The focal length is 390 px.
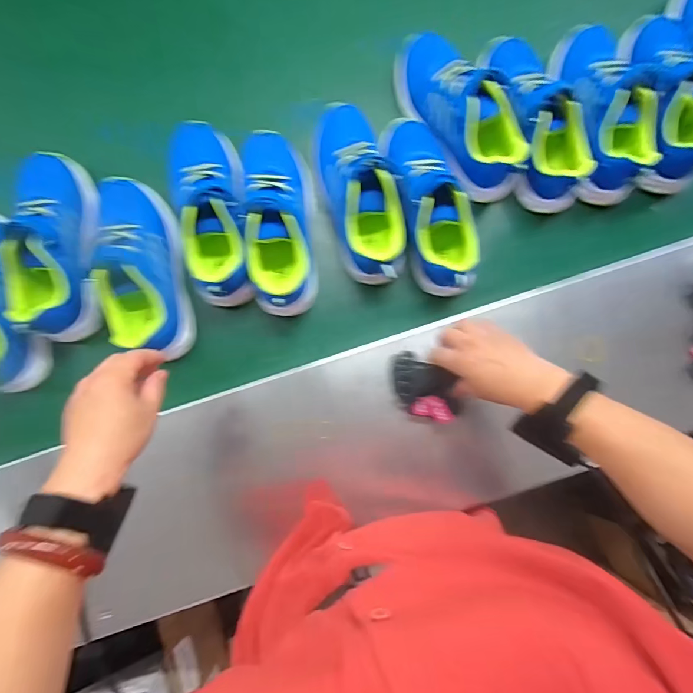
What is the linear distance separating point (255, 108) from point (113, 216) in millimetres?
573

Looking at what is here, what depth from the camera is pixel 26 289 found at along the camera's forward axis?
482mm

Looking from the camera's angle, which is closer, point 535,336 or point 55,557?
point 55,557

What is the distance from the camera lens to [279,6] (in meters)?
0.82

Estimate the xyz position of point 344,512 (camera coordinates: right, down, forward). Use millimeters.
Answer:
(-3, 202, 473)

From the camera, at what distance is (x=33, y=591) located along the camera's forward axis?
245mm

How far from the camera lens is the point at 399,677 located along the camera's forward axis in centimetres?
18.0

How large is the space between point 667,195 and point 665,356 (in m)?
0.24

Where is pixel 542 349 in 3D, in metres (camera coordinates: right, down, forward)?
(0.265, 0.004, 0.527)

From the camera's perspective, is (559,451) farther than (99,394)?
Yes

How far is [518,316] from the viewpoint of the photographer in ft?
1.72

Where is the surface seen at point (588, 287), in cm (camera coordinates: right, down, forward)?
(33.1, -8.1, 53.4)

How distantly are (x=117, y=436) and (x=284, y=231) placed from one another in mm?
294

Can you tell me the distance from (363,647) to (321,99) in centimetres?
104.1

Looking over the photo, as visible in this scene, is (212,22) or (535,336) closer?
(535,336)

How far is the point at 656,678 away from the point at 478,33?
105.4cm

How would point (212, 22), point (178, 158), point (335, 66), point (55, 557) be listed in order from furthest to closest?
point (335, 66) > point (212, 22) > point (178, 158) > point (55, 557)

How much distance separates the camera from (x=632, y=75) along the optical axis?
487mm

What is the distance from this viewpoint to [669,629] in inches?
7.28

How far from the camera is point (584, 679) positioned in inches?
6.60

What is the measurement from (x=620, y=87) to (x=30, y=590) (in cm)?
77.4

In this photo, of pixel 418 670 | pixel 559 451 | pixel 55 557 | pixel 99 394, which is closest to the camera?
pixel 418 670

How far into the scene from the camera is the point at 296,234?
479mm
